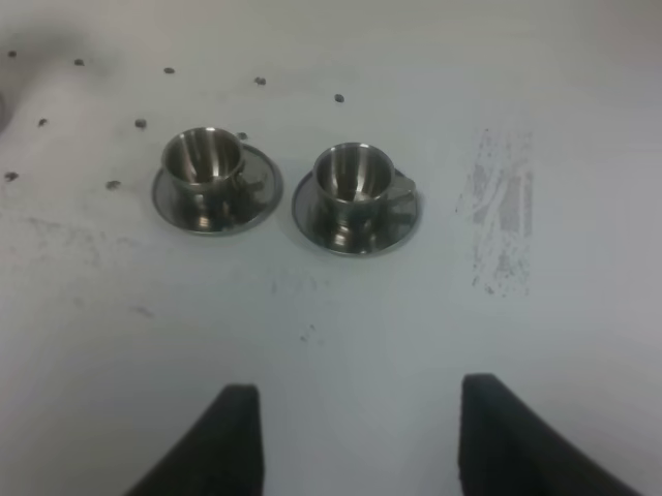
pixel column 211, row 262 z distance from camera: 0.437 metres
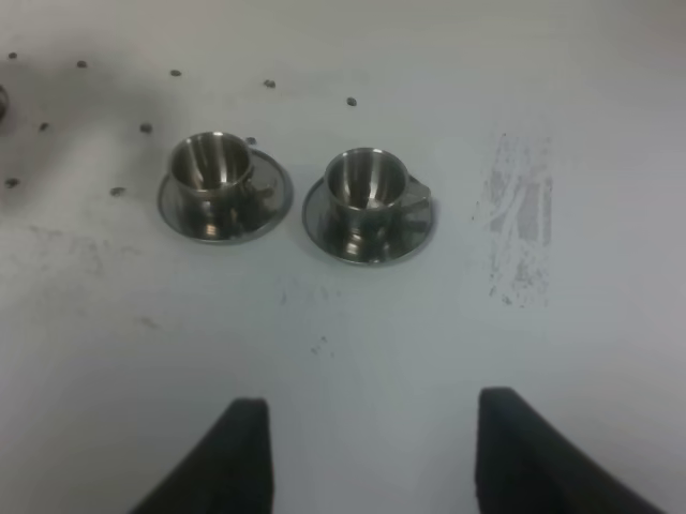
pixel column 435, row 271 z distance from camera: 0.439 metres
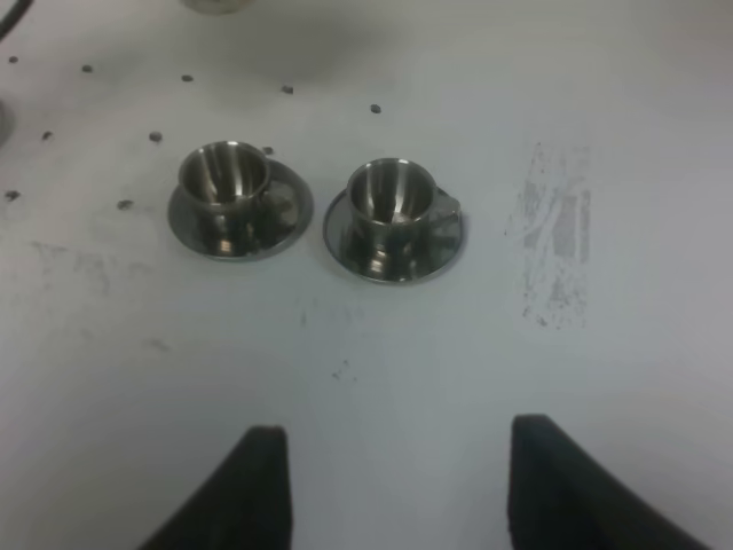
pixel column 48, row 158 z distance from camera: 0.508 metres
